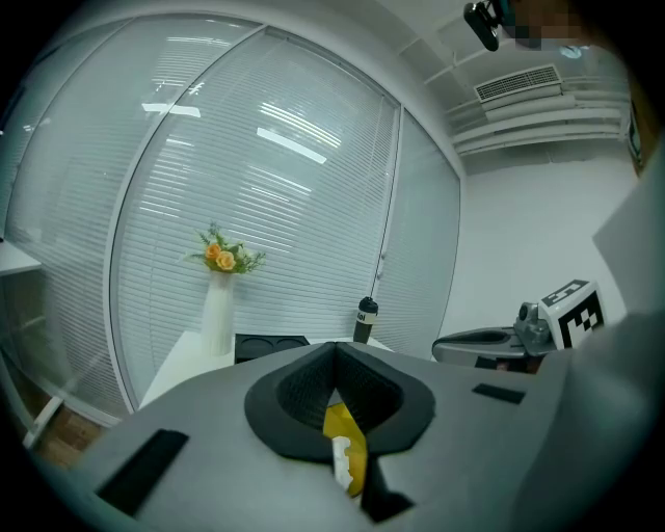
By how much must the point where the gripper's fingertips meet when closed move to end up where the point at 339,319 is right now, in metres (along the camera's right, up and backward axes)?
(0.016, -0.195, -0.590)

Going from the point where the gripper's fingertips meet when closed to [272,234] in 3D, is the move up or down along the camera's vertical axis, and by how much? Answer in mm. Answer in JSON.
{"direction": "up", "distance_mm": 166}

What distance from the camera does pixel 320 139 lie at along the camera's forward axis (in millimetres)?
584

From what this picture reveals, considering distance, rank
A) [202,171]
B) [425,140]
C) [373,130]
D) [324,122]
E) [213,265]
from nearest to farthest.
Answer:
[213,265] → [202,171] → [324,122] → [373,130] → [425,140]

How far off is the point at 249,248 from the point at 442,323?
65.46 inches

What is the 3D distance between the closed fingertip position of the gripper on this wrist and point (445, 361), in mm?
139

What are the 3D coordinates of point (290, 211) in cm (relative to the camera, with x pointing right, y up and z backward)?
(-16.3, 20.4, -55.7)

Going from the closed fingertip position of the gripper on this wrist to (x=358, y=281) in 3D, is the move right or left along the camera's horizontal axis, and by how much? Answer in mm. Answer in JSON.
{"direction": "right", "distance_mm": 111}

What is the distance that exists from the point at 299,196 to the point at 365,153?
18.18 inches

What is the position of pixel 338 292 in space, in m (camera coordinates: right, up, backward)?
(0.018, -0.119, -0.688)

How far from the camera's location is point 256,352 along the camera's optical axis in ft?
1.009

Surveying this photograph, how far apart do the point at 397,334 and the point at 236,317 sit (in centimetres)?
90.7

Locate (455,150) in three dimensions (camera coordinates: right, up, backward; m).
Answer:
(1.478, 1.412, -1.358)

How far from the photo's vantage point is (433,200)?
106.5 centimetres

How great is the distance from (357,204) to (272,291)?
53.7 cm

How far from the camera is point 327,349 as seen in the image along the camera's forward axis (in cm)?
9.7

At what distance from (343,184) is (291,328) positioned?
66.0 cm

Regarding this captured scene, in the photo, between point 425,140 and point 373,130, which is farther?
point 425,140

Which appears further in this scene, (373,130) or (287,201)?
(373,130)

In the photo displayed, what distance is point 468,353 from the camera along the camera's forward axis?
0.121 m

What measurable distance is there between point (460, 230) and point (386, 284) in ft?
4.233

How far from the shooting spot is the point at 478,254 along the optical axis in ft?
3.984

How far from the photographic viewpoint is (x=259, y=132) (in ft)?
1.500

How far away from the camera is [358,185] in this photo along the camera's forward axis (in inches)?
27.75

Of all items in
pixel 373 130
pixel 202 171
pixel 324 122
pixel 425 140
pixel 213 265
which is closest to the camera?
pixel 213 265

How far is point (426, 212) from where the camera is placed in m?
1.007

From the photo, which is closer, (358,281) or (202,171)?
(202,171)
